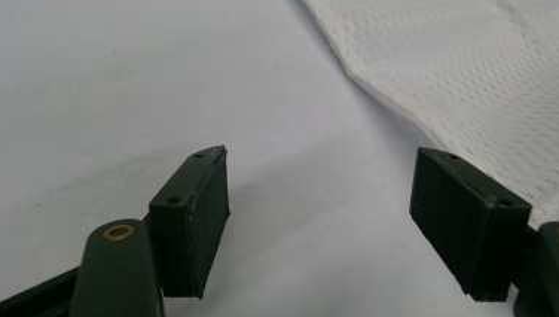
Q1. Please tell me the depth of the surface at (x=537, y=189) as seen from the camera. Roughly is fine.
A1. 165 millimetres

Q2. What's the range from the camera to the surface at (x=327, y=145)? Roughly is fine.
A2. 149 millimetres

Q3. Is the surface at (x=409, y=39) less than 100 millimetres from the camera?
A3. no

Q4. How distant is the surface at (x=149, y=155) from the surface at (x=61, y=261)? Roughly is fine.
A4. 47 millimetres

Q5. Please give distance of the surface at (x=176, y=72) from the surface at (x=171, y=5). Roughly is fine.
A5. 40 millimetres

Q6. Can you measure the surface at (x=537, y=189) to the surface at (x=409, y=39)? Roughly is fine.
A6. 107 millimetres

